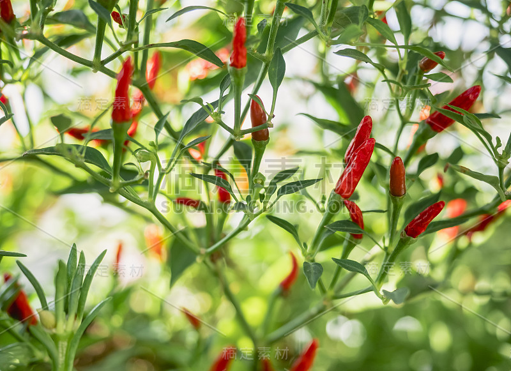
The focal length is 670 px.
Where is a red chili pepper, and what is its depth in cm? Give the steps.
Pixel: (122, 94)
Endpoints: (119, 122), (128, 57)
Size in pixels = sqrt((128 - 119)^2 + (122 - 57)^2) = 66 px
True size: about 2.9 cm
Distance from the camera = focal length * true size / size in pixels = 670 * 2.9 / 66 = 29.4 cm
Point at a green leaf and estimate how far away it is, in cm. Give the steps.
Pixel: (72, 151)
Endpoints: (25, 152), (107, 161)
Size in pixels = sqrt((107 - 25)^2 + (161 - 152)^2) = 82 px
True size: about 4.0 cm
Distance from the camera = focal length * true size / size in pixels = 670 * 4.0 / 82 = 32.7 cm
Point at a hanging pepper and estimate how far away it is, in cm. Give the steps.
Pixel: (354, 169)
Endpoints: (340, 196), (372, 138)
Size in pixels = sqrt((372 - 340)^2 + (196 - 138)^2) = 66 px
True size: about 3.2 cm
Distance from the camera = focal length * true size / size in pixels = 670 * 3.2 / 66 = 32.5 cm
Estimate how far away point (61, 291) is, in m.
0.35
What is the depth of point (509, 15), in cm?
41.7
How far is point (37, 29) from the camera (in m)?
0.31
